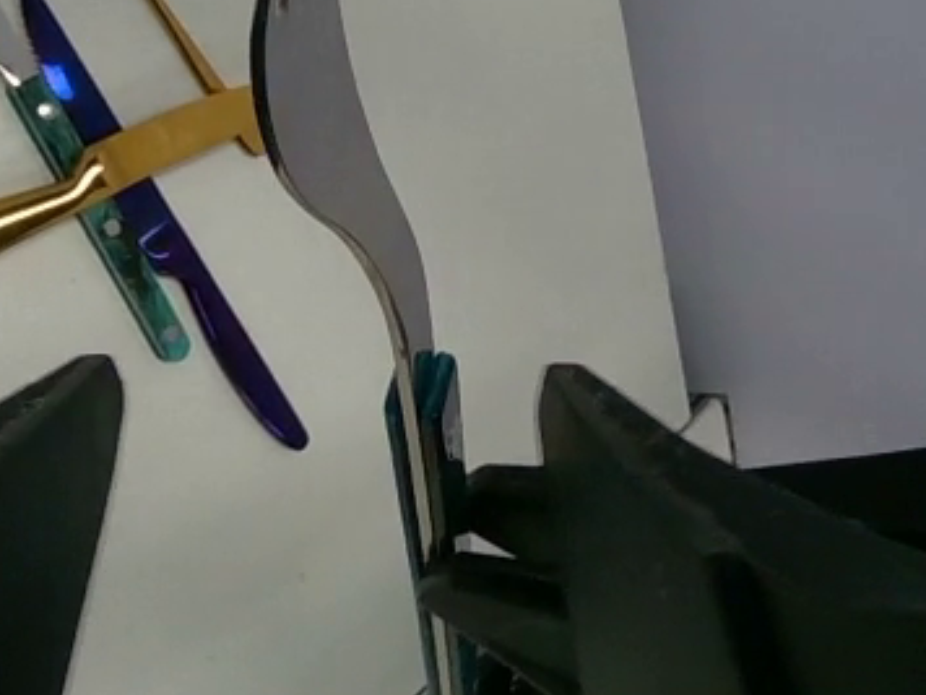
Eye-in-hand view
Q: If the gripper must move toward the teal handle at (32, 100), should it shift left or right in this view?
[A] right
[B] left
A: B
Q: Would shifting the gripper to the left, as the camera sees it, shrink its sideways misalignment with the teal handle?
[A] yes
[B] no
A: A
